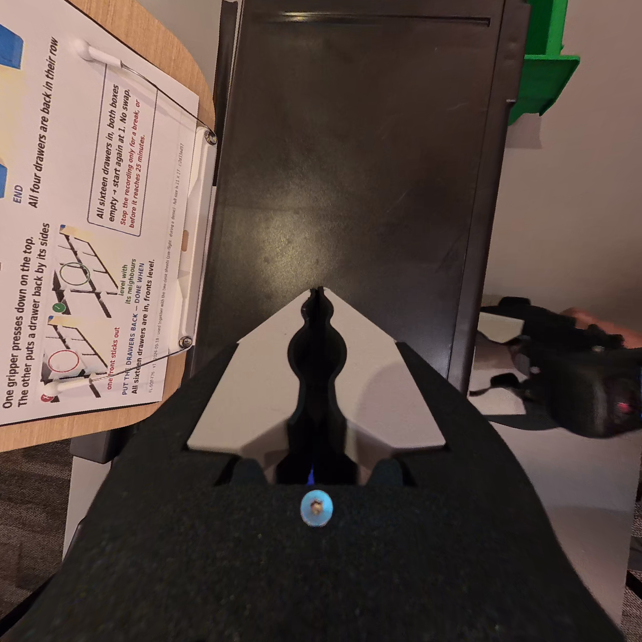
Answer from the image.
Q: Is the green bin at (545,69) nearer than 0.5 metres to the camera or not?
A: yes
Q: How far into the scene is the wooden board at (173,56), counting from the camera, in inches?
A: 9.2 inches
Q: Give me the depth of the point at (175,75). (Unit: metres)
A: 0.236 metres
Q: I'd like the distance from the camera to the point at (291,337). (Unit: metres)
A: 0.099 metres
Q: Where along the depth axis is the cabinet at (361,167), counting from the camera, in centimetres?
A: 15.1 centimetres
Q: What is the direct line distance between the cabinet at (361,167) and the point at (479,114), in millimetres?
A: 67 millimetres
